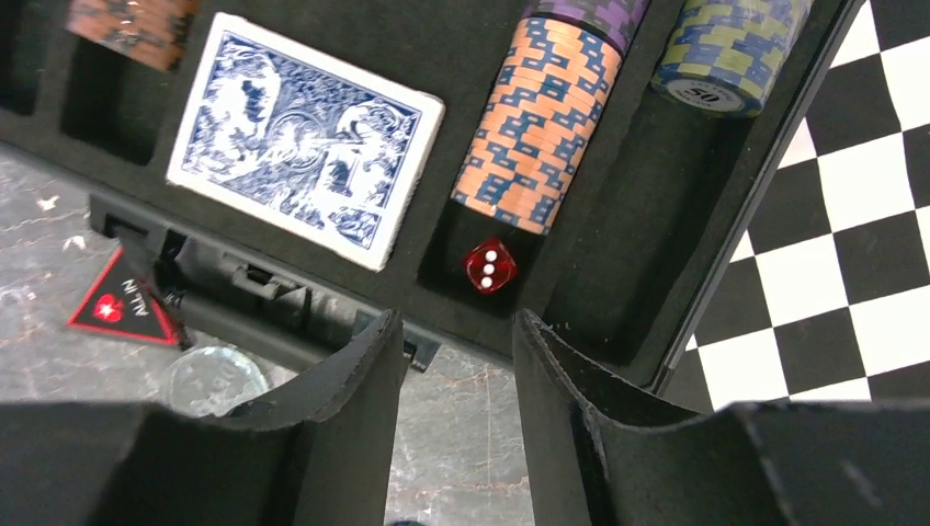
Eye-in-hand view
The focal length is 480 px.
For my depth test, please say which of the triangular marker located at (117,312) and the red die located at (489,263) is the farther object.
the triangular marker
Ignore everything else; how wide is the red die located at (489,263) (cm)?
1.9 cm
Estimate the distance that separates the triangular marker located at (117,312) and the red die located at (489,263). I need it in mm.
200 mm
